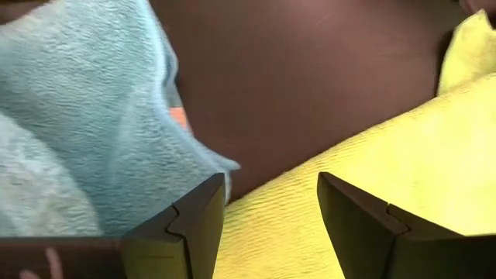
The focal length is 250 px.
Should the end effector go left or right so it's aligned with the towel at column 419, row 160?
right

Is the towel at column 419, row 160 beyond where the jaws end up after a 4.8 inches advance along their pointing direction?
no

